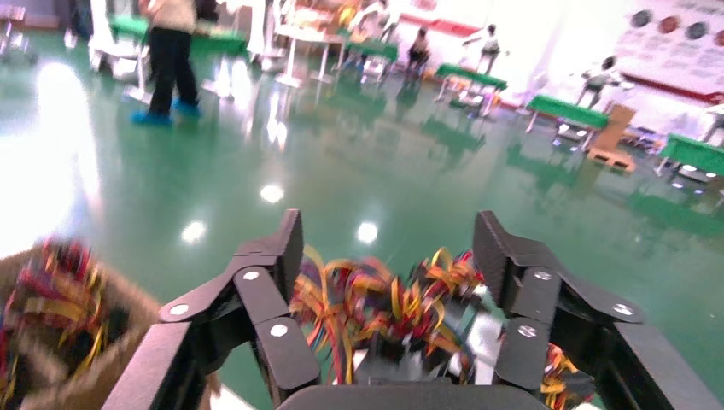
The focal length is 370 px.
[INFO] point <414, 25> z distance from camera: 574 centimetres
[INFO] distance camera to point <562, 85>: 536 centimetres
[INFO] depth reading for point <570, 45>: 516 centimetres
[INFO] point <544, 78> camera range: 543 centimetres
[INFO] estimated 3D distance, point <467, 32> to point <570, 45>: 145 centimetres
